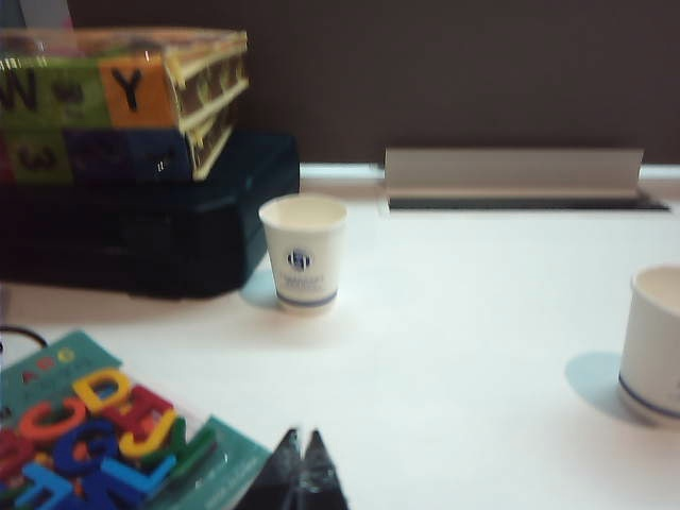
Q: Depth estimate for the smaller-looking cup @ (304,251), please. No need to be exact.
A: 38 centimetres or so.
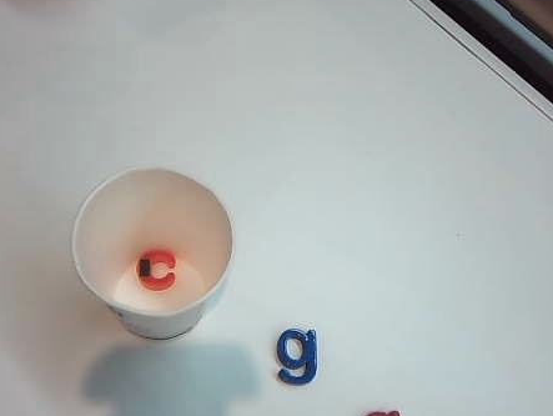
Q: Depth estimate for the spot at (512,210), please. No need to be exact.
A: 40 centimetres or so.
